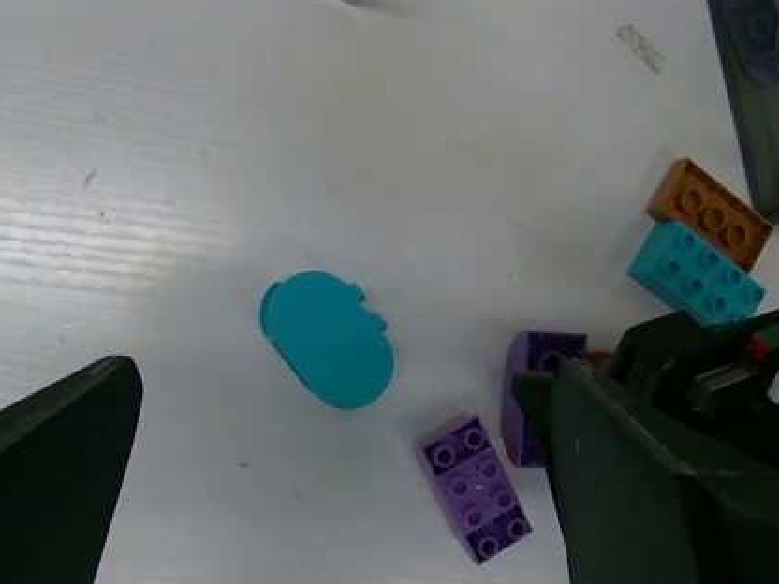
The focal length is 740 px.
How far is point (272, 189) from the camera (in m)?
0.331
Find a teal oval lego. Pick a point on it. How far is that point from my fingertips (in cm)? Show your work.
Where the fingertips would meet: at (325, 377), depth: about 14.9 cm
Teal oval lego: at (315, 321), depth: about 30.5 cm
Ahead = object depth - fingertip depth = 30.5 - 14.9 = 15.6 cm
Right of the fingertips: about -1.1 cm
Down from the fingertips: about -0.6 cm
Straight-line distance = sqrt(ahead^2 + right^2 + down^2) = sqrt(15.6^2 + (-1.1)^2 + (-0.6)^2) = 15.7 cm
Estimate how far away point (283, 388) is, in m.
0.333
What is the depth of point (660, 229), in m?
0.370
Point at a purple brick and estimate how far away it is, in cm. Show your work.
Pixel: (461, 465)
Opposite edges: (446, 434), (503, 548)
Span in the image = sqrt((503 - 446)^2 + (548 - 434)^2) = 127 px
Physical span: about 6.1 cm
Depth = focal length * physical span / span in the image = 740 * 6.1 / 127 = 35.5 cm
